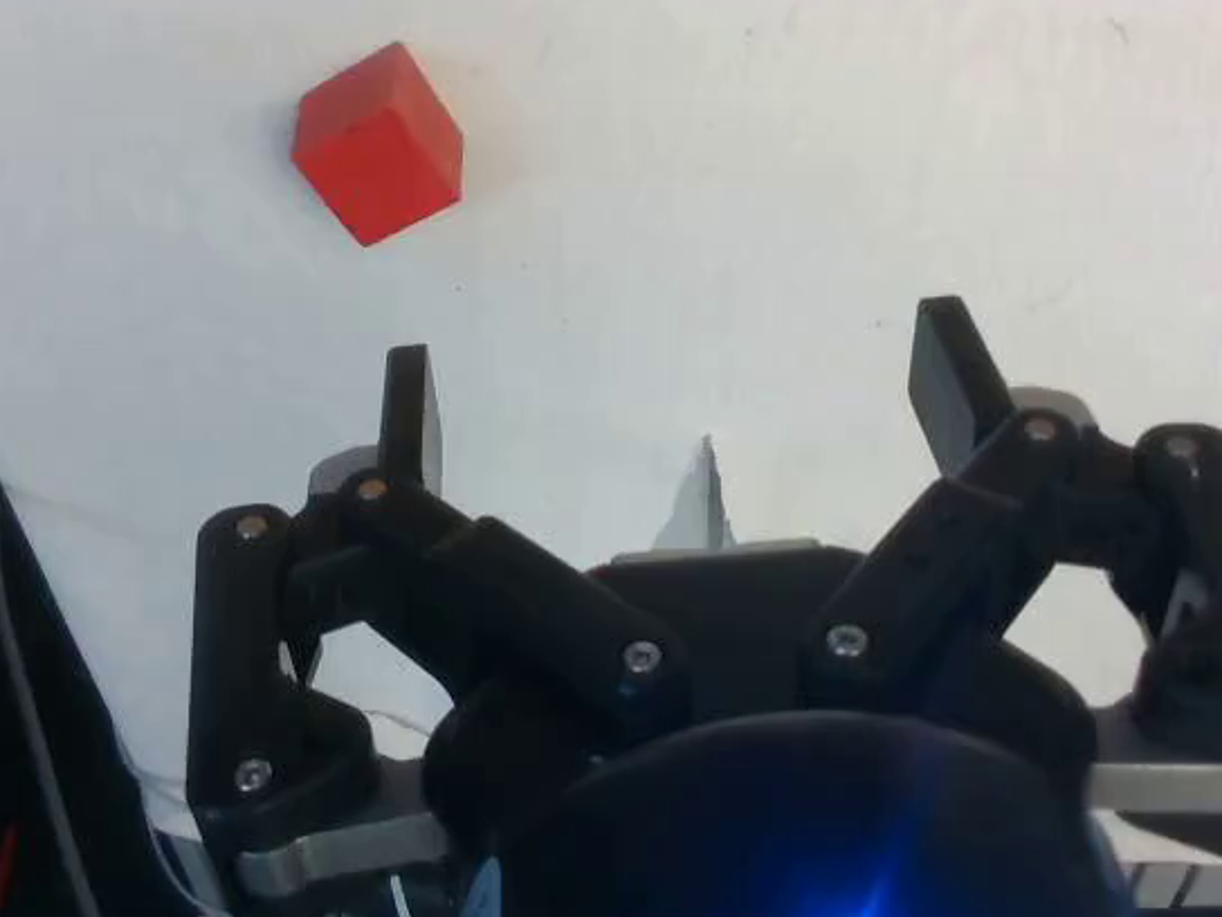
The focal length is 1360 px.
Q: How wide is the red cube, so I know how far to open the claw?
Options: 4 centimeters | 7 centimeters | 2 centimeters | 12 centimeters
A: 7 centimeters
